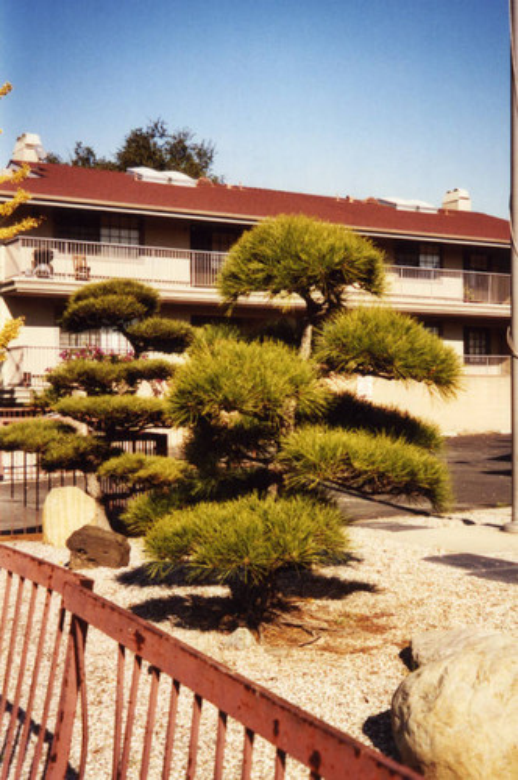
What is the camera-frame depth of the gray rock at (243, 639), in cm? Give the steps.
Opposite edges: (224, 641), (257, 641)
Actual size parallel to the image plane ≈ 22.9 cm
Apparent size = 257 - 224 = 33 px
Focal length ≈ 850 px
Depth = focal length · actual size / apparent size = 850 · 22.9 / 33 = 589.8 cm
